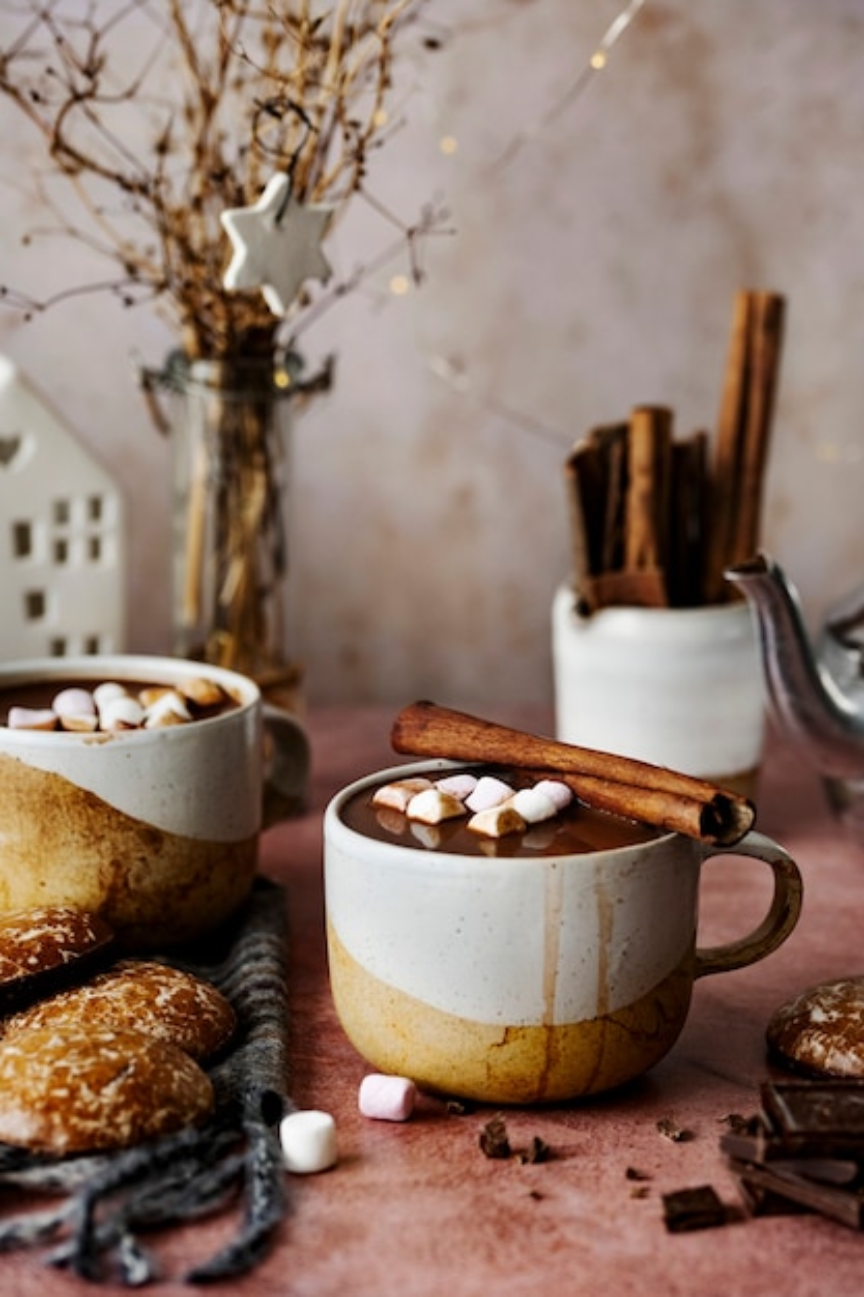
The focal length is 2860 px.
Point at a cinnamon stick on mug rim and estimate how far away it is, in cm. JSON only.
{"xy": [581, 771], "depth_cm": 83.5}
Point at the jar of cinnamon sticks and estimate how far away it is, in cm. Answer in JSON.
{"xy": [672, 572], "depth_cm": 106.9}
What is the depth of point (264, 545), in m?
1.060
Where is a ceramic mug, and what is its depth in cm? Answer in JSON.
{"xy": [523, 956], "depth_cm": 78.1}
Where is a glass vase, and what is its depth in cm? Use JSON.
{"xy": [231, 512], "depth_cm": 105.2}
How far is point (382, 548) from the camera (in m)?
1.247
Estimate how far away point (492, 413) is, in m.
1.231
